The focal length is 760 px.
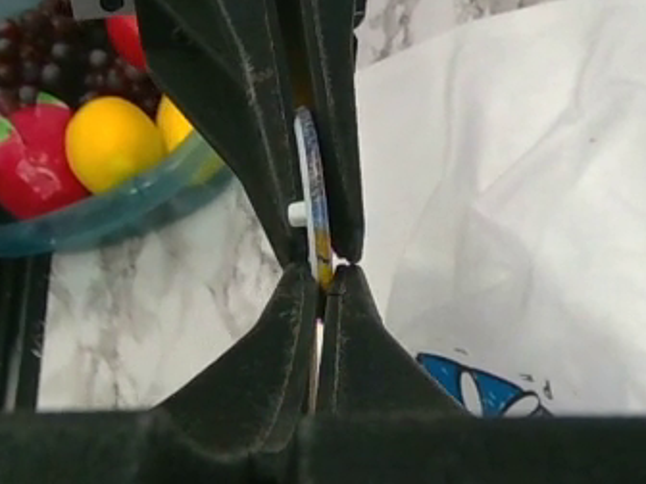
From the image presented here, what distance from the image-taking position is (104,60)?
62.0 cm

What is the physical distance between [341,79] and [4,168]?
0.48m

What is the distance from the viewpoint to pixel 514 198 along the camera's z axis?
0.48 m

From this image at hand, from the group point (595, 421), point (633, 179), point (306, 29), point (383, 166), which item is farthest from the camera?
point (383, 166)

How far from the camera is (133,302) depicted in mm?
574

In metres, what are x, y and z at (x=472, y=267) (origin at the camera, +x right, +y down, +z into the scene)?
(0.093, 0.016, 0.469)

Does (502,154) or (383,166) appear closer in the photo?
(502,154)

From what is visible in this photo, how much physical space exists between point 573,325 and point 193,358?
25.5 cm

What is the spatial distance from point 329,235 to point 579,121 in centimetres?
39.0

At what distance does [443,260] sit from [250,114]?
348 millimetres

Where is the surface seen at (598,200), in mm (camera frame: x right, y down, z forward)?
(171, -26, 461)

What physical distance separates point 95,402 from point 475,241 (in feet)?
0.95

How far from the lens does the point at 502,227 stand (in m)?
0.47

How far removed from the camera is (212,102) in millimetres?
177

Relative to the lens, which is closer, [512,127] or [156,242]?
[512,127]

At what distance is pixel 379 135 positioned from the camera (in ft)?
1.81

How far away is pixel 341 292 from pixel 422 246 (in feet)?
1.21

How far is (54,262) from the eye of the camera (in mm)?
626

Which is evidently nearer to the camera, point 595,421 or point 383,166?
point 595,421

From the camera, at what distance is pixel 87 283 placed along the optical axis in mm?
600

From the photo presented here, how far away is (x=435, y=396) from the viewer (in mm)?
84

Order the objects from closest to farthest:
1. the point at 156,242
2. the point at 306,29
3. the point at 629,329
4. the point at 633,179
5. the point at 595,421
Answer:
the point at 595,421, the point at 306,29, the point at 629,329, the point at 633,179, the point at 156,242

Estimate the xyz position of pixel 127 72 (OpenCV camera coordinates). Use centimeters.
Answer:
(-15.6, -13.7, 60.4)
